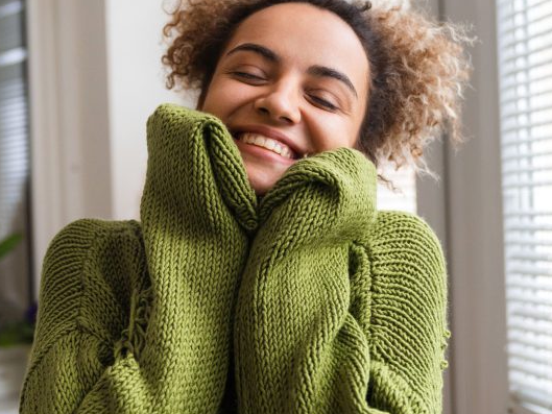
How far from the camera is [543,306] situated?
4.41 feet

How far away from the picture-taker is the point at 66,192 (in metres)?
2.44

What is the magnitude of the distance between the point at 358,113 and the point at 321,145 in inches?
3.3

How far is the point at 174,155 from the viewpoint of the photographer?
31.7 inches

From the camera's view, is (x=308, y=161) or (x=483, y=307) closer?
(x=308, y=161)

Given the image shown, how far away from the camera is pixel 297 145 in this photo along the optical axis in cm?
88

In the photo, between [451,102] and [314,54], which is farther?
[451,102]

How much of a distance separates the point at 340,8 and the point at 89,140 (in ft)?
4.76

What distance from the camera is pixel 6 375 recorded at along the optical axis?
7.60 ft

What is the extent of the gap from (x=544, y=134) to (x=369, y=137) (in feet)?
1.29

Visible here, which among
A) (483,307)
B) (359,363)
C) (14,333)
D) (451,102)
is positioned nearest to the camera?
(359,363)

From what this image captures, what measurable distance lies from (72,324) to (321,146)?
0.32m

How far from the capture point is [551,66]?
51.4 inches

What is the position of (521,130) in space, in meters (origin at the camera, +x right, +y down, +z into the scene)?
(0.40, -0.12, 1.36)

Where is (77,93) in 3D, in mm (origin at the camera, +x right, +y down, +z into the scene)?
(-572, -328, 2397)

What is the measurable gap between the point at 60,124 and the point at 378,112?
162 centimetres

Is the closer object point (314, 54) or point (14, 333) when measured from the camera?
point (314, 54)

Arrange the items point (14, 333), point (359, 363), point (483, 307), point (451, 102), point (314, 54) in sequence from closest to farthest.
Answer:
point (359, 363)
point (314, 54)
point (451, 102)
point (483, 307)
point (14, 333)

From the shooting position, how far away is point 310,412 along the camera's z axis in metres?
0.71

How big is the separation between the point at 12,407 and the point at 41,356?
59.0 inches

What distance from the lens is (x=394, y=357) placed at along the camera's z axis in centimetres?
77

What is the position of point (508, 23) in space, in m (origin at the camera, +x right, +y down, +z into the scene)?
(0.38, -0.30, 1.37)

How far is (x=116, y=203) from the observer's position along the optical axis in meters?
2.14
